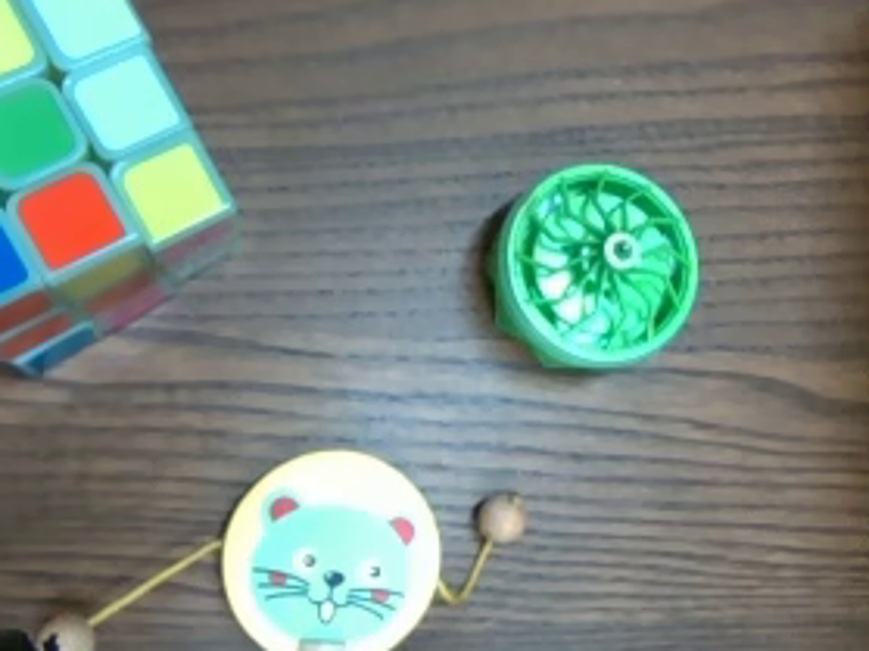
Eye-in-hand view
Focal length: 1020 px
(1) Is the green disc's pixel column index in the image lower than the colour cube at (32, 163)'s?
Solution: no
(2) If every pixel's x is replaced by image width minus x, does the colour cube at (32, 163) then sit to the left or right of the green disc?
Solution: right
